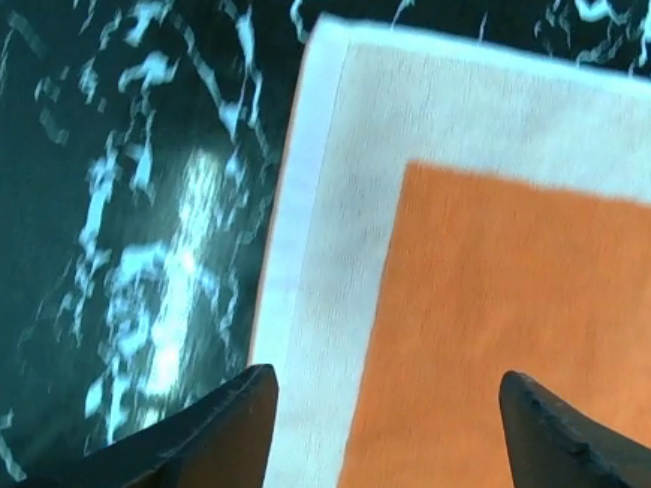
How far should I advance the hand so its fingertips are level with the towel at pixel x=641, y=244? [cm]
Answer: 11.5 centimeters or so.
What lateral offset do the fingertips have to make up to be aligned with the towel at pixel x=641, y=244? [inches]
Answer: About 4.5 inches right, I think.
